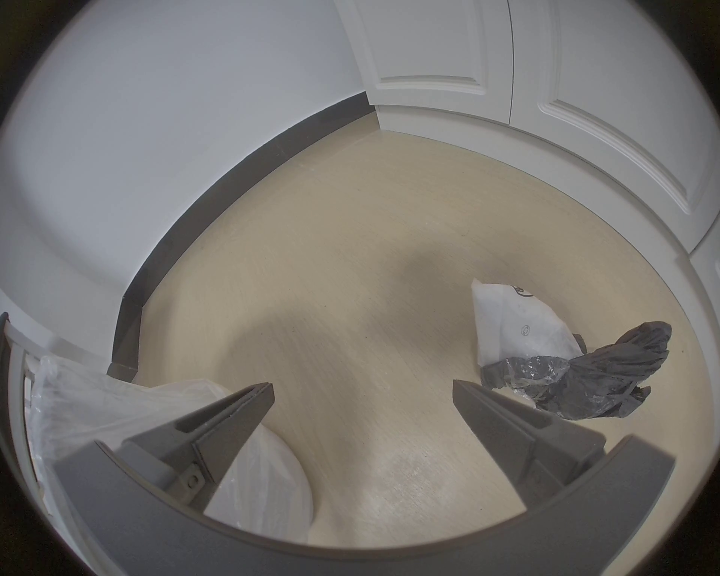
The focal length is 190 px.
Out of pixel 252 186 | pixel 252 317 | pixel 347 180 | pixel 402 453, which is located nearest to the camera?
pixel 402 453

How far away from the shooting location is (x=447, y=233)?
10.56 inches

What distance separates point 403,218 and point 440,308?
161mm

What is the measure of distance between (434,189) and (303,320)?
0.316 metres

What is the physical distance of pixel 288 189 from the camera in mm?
469

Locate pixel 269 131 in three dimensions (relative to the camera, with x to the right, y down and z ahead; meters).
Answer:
(-0.294, -0.509, 0.483)

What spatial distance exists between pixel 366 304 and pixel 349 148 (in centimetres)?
49.6

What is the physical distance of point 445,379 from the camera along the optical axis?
18.5 centimetres

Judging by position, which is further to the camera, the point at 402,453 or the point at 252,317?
the point at 252,317

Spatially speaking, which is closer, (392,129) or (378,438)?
(378,438)

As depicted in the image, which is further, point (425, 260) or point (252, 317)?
point (252, 317)

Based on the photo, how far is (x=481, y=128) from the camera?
0.282 meters

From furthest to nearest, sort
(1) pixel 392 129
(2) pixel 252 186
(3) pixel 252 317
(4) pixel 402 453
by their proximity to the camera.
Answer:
(2) pixel 252 186 → (1) pixel 392 129 → (3) pixel 252 317 → (4) pixel 402 453

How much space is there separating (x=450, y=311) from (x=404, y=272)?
0.079 metres

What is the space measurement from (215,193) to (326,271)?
1.794ft

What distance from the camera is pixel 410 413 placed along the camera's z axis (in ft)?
0.592

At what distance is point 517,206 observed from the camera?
25.4 centimetres

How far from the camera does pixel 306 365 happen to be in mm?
238

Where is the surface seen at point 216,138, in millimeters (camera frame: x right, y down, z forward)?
(-427, -449, 399)

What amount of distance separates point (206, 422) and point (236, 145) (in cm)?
72.0

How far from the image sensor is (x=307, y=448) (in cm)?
18.9

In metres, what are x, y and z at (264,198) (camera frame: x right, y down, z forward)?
(-0.273, -0.260, 0.491)

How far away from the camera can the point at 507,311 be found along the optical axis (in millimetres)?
127
